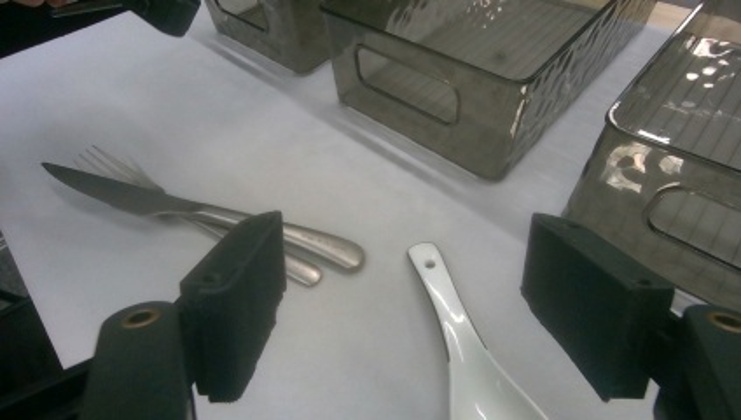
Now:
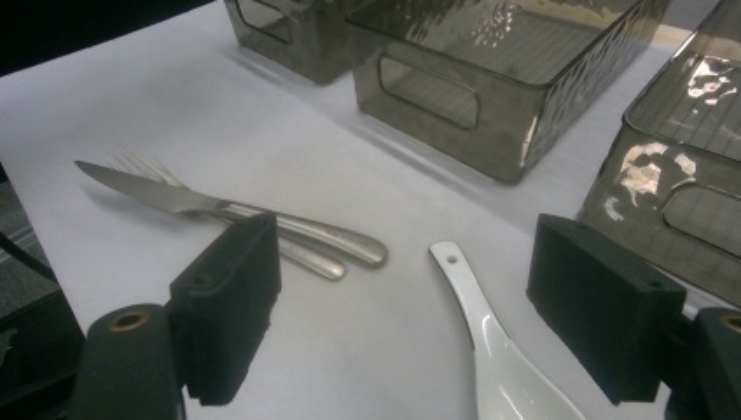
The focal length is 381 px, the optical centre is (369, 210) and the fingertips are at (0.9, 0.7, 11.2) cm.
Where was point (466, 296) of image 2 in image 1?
[443, 303]
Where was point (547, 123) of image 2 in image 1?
[531, 117]
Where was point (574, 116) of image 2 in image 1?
[562, 105]
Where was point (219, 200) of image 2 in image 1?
[193, 203]
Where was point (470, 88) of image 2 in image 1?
[450, 82]
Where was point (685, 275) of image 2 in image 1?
[671, 277]
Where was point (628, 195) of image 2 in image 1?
[613, 195]
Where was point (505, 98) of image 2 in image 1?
[486, 93]
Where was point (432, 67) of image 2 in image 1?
[410, 59]
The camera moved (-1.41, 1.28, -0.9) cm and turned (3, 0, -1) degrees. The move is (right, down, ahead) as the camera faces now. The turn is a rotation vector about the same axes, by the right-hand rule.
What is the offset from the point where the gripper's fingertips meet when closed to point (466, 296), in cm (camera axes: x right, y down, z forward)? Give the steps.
Same point in image 1: (443, 303)
Lens distortion: small
With the camera's turn undone = (443, 303) rotated by (-3, 0, 1) degrees = (442, 326)
Parallax in y = 326 - 296 = 30 px
Pixels from centre = 326 - 210 = 116 px
Depth = (focal length × move down - pixels from centre × move ahead) / parallax = (381 × 1.28 - 116 × (-0.9)) / 30 = (487.68 - (-104.4)) / 30 = 592.08 / 30 = 19.7 cm
Right of the camera = (x - centre x) × depth / focal length = (466 - 369) × 19.7 / 381 = 5.0 cm
Down from the camera = (y - centre y) × depth / focal length = (296 - 210) × 19.7 / 381 = 4.4 cm
From the fingertips = (right, down, depth) - fingertips = (5.0, 4.4, 19.7) - (0.9, 0.7, 11.2) = (4.1, 3.7, 8.5) cm
Would closing now pinch that exact spot? no
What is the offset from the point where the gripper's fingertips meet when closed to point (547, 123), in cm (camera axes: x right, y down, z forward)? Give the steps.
Same point in image 1: (531, 117)
Lens distortion: small
With the camera's turn undone = (531, 117) rotated by (-3, 0, 1) degrees = (531, 141)
Parallax in y = 141 - 123 = 18 px
Pixels from centre = 141 - 210 = -69 px
Depth = (focal length × move down - pixels from centre × move ahead) / parallax = (381 × 1.28 - (-69) × (-0.9)) / 18 = (487.68 - 62.1) / 18 = 425.58 / 18 = 23.6 cm
Right of the camera = (x - centre x) × depth / focal length = (547 - 369) × 23.6 / 381 = 11.0 cm
Down from the camera = (y - centre y) × depth / focal length = (123 - 210) × 23.6 / 381 = -5.4 cm
From the fingertips = (right, down, depth) - fingertips = (11.0, -5.4, 23.6) - (0.9, 0.7, 11.2) = (10.1, -6.1, 12.4) cm
Would closing now pinch that exact spot? no
